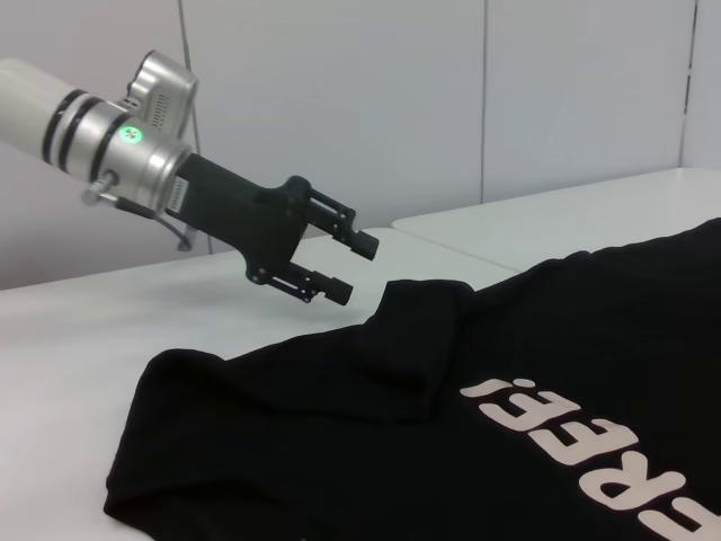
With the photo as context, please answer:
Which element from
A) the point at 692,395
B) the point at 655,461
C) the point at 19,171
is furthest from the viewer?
the point at 19,171

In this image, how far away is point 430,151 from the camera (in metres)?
0.953

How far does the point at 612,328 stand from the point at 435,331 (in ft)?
0.445

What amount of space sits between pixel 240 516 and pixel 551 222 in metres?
0.638

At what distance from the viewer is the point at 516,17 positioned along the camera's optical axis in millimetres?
957

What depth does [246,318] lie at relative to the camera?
0.588 metres

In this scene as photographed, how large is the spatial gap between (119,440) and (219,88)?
507 millimetres

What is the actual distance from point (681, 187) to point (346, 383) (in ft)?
2.565

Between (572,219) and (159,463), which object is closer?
(159,463)

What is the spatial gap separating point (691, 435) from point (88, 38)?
683 millimetres

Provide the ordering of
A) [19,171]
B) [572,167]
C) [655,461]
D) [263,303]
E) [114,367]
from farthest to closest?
[572,167] > [19,171] > [263,303] > [114,367] > [655,461]

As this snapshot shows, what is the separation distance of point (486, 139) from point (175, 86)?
21.89 inches

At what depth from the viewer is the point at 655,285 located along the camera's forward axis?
0.609 metres

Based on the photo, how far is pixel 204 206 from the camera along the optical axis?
51.3 centimetres

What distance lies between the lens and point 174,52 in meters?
0.774

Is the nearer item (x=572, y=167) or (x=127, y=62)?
(x=127, y=62)

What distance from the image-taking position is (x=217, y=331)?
563 millimetres

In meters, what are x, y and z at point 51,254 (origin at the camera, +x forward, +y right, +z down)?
(0.767, -0.352, -0.019)

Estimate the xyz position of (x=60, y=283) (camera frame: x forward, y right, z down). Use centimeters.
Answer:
(70.6, -31.5, 1.2)

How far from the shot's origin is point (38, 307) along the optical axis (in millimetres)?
639

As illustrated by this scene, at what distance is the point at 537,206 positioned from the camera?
95.0cm

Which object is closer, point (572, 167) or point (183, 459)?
point (183, 459)

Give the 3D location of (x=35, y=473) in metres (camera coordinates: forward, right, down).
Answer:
(0.378, -0.182, 0.111)
